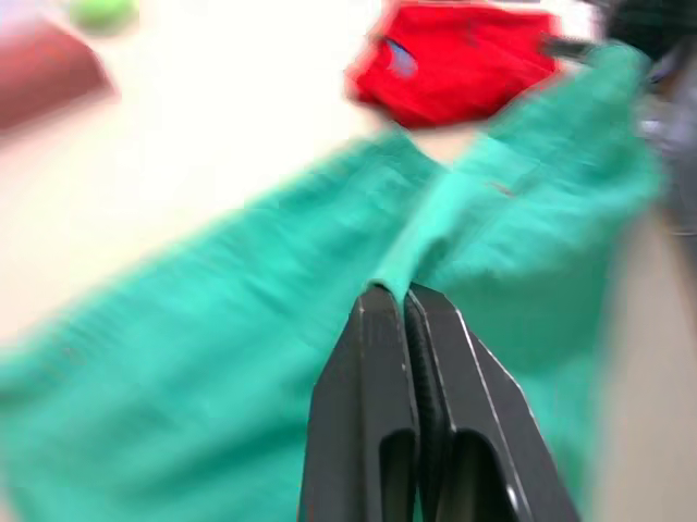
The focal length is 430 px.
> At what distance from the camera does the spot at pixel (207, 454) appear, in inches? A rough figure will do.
Approximately 8 inches
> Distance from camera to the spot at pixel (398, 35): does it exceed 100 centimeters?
No
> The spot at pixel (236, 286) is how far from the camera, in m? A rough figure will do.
Approximately 0.27 meters
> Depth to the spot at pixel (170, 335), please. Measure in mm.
Approximately 248 millimeters
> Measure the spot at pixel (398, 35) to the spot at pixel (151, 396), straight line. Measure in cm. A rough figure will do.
Approximately 41 centimeters
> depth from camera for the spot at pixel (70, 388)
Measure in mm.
Approximately 235 millimeters
